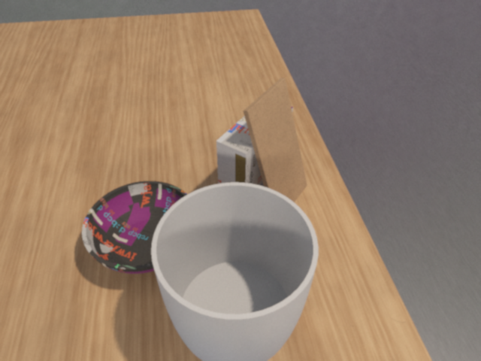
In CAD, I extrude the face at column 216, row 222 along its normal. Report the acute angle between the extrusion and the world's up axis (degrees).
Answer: 87
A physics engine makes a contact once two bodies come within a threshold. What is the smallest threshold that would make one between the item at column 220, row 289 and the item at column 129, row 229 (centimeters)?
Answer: 0.7
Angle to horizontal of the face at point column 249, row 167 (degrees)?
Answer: 90
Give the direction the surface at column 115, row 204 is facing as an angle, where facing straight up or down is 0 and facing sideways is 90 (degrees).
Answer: 63
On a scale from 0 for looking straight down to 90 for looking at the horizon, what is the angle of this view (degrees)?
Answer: 45
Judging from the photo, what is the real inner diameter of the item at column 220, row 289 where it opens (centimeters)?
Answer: 13.2
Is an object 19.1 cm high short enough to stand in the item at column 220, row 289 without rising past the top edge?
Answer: no
